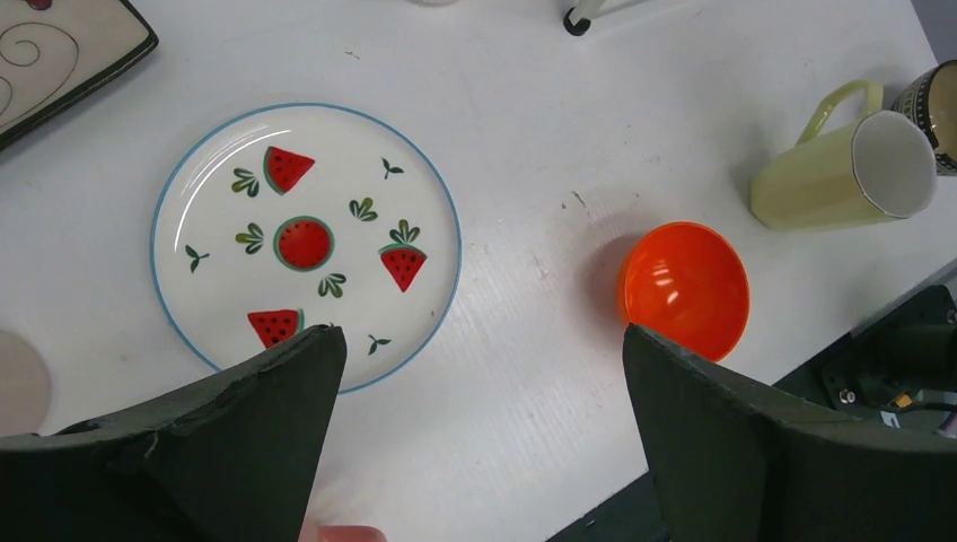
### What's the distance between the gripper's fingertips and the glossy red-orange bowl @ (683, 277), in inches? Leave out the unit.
12.1

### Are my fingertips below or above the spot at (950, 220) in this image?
Below.

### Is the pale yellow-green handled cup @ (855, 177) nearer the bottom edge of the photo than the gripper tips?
No.

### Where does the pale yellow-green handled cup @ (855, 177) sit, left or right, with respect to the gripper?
right

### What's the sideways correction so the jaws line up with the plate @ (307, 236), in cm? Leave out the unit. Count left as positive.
13.0

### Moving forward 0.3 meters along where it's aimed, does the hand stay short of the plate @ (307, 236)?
No.

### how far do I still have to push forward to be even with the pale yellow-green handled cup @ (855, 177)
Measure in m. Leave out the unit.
0.202

